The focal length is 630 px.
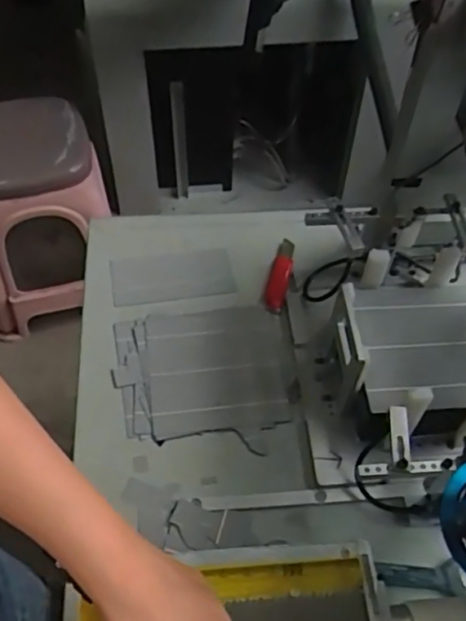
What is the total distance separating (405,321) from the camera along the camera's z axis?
68.7cm

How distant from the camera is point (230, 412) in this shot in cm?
69.5

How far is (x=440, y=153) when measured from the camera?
2.280ft

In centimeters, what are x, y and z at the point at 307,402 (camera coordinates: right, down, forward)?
(8.2, 10.2, 69.3)

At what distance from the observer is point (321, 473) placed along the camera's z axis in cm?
64.9

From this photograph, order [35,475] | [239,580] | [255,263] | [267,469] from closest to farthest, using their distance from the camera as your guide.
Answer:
[35,475] → [239,580] → [267,469] → [255,263]

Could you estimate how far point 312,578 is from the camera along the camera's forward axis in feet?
1.65

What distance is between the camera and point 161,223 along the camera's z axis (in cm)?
87.2

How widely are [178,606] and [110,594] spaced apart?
4.3 cm

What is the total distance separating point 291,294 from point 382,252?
0.473ft

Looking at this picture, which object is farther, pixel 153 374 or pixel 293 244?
pixel 293 244

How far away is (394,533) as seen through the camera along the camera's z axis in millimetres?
620

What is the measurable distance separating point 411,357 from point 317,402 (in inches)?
4.43

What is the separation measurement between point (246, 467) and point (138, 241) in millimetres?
351

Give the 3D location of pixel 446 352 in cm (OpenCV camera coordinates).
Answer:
(22.8, 4.5, 67.0)

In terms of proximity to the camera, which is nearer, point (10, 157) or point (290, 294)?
point (290, 294)

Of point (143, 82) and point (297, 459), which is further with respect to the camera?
point (143, 82)

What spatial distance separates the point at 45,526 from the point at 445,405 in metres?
0.42

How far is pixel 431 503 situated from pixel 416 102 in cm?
39.8

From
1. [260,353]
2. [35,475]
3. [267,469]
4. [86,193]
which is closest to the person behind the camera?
[35,475]

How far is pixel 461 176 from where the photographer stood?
72.0 cm

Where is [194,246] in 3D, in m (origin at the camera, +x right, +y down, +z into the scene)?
(-0.051, -0.084, 0.838)

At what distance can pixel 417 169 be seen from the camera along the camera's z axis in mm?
724
